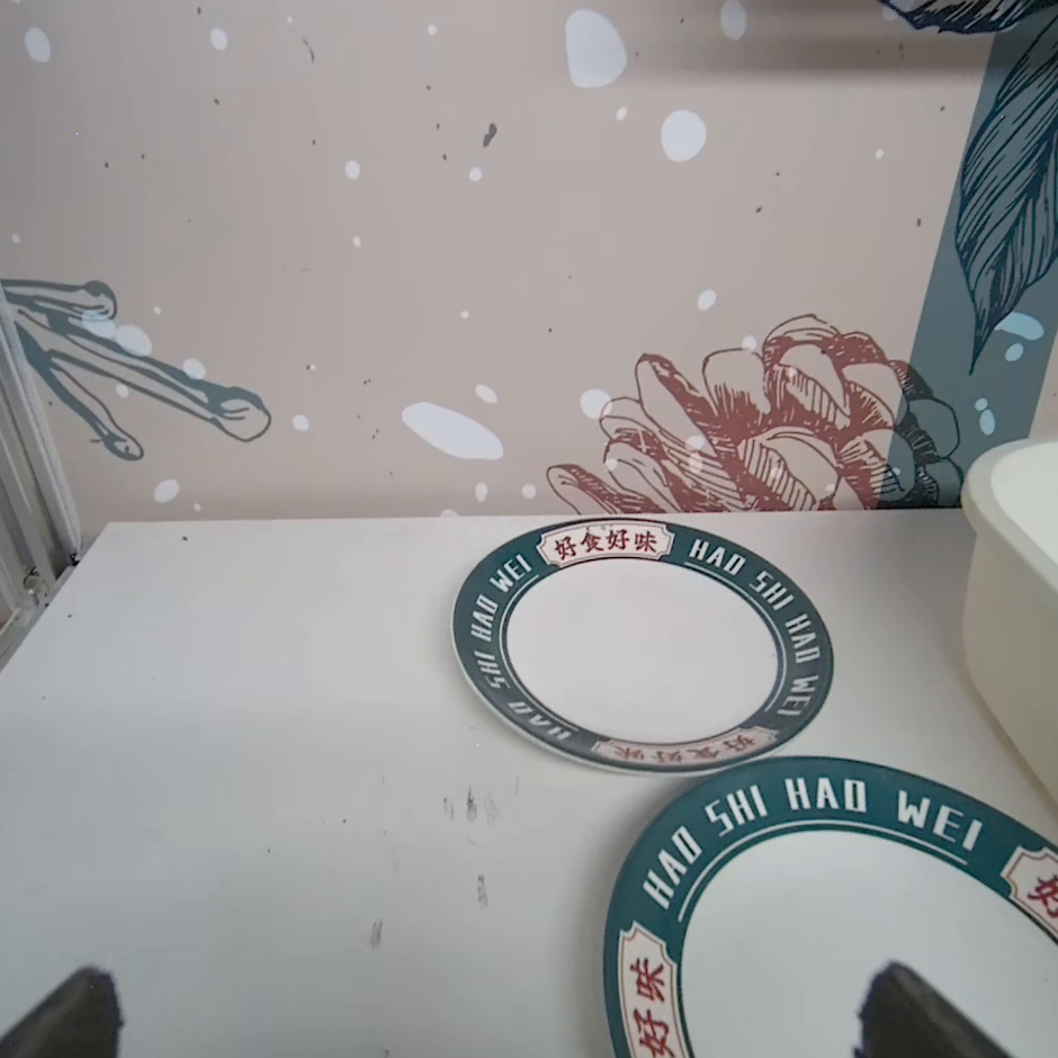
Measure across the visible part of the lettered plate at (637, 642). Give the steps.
Actual size ≈ 17.6 cm
Edges: (454, 618), (831, 672)
Apparent size = √((831 - 454)² + (672 - 618)²) = 381 px
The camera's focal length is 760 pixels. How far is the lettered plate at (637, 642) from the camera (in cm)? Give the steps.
Distance = focal length · actual size / apparent size = 760 · 17.6 / 381 = 35.1 cm
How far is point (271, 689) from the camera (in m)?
0.360
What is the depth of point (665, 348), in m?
0.453
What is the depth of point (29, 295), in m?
0.429
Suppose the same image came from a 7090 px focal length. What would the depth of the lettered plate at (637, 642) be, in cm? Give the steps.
Distance = focal length · actual size / apparent size = 7090 · 17.6 / 381 = 327.5 cm
